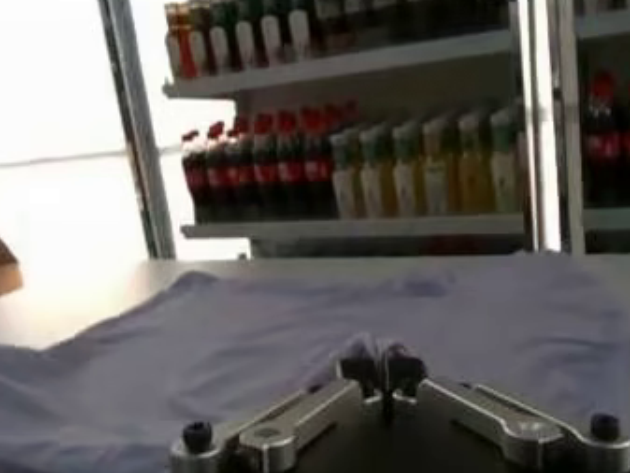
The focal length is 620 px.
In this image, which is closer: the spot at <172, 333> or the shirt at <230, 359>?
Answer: shirt at <230, 359>
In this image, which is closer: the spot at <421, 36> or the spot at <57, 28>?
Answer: spot at <421, 36>
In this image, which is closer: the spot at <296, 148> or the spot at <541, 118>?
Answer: spot at <541, 118>
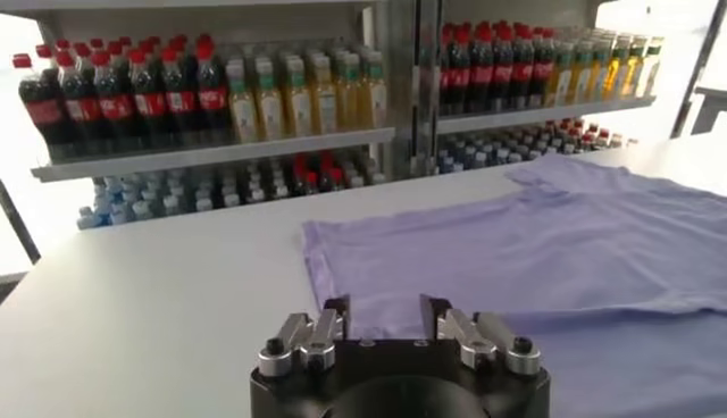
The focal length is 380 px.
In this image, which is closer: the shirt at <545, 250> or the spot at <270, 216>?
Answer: shirt at <545, 250>
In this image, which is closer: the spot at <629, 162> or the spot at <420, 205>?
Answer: spot at <420, 205>
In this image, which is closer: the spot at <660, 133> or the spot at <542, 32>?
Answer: spot at <542, 32>
